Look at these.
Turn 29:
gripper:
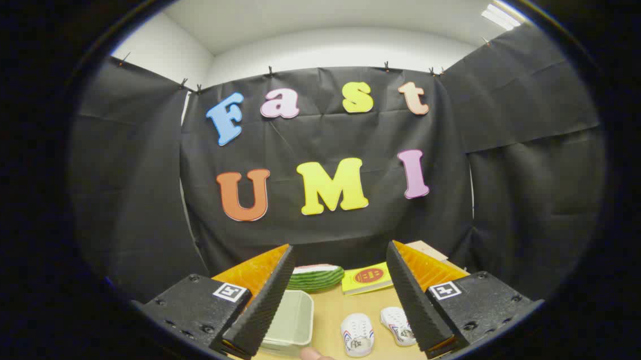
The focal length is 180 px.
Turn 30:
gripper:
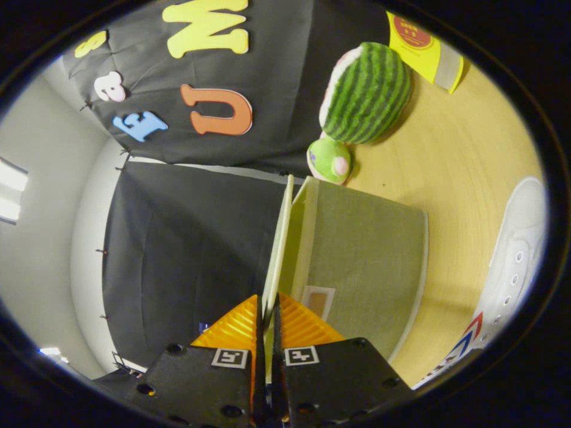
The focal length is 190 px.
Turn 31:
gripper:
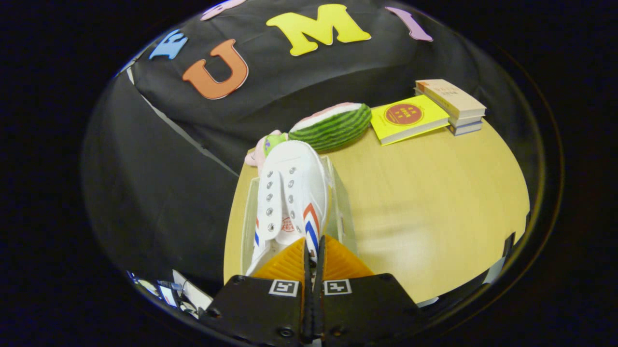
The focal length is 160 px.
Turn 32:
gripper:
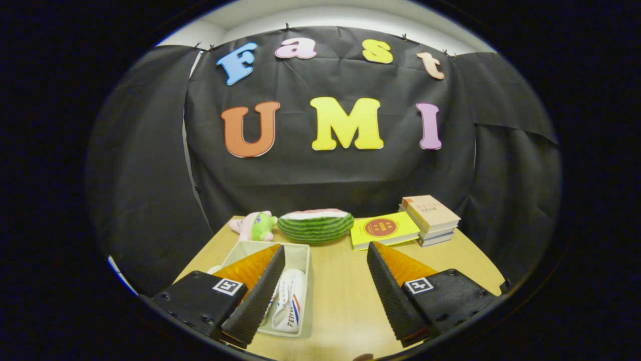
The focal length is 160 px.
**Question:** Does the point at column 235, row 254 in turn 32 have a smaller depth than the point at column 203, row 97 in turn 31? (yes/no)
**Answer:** Yes.

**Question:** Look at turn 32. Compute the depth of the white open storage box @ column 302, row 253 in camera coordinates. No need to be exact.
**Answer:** Around 13in.

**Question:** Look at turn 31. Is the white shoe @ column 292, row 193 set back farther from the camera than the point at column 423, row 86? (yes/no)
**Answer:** No.

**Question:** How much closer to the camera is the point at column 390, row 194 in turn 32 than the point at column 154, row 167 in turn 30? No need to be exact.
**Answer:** 7in.

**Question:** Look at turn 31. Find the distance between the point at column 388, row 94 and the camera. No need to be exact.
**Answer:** Around 23in.

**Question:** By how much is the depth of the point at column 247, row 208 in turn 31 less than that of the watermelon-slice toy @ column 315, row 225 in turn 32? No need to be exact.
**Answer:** 10in.

